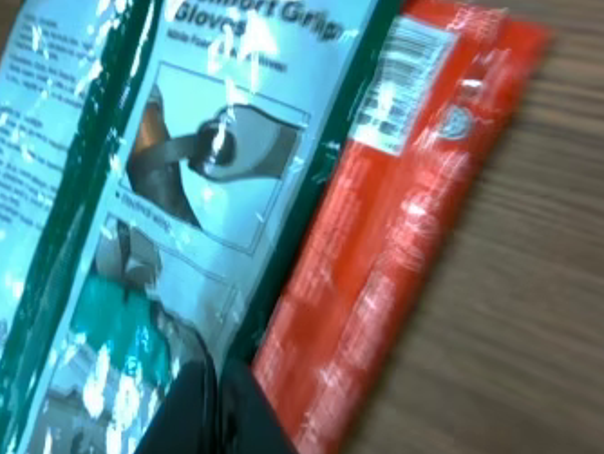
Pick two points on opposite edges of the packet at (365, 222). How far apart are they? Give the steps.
Physical size ≈ 2.9 cm
Opposite edges: (322, 202), (434, 254)
Size in the image = √((434 - 322)² + (254 - 202)²) = 123 px
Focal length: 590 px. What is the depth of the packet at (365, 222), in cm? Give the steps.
Depth = focal length × physical size / size in the image = 590 × 2.9 / 123 = 13.9 cm
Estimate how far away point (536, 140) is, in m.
0.134
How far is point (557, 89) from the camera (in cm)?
13.3
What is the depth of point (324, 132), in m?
0.147
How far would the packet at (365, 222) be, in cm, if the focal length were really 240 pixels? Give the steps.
Depth = focal length × physical size / size in the image = 240 × 2.9 / 123 = 5.7 cm
